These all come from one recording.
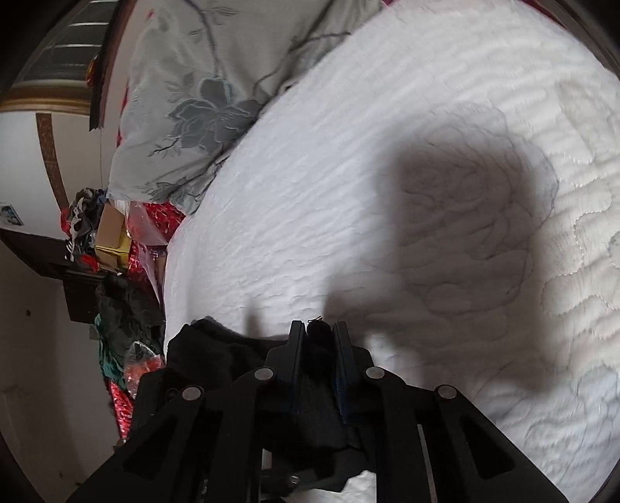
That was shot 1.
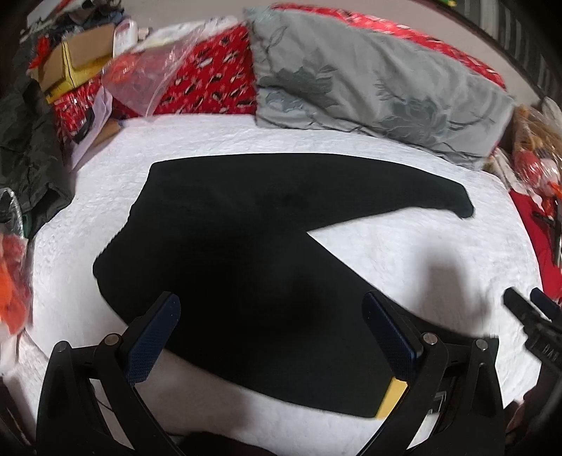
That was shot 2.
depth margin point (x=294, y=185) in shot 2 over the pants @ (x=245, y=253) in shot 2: 0.048m
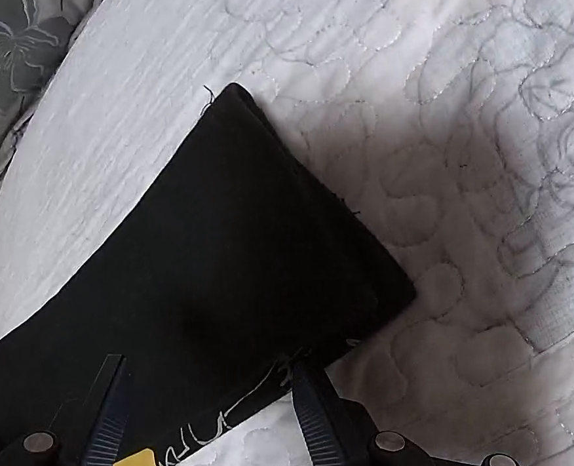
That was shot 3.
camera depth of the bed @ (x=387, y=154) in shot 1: 0.130m
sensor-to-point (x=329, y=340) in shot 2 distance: 0.174m
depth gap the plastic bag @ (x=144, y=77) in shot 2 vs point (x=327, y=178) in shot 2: 0.127m
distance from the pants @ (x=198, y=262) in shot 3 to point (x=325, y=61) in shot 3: 0.097m
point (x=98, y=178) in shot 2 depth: 0.327m
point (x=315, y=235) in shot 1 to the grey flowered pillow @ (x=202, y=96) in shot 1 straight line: 0.279m
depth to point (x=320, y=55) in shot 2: 0.282m
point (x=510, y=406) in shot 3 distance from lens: 0.094m
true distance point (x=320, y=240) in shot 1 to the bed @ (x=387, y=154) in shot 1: 0.075m
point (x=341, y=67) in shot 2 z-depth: 0.292m
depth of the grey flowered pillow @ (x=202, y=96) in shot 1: 0.246m
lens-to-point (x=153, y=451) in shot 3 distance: 0.166m
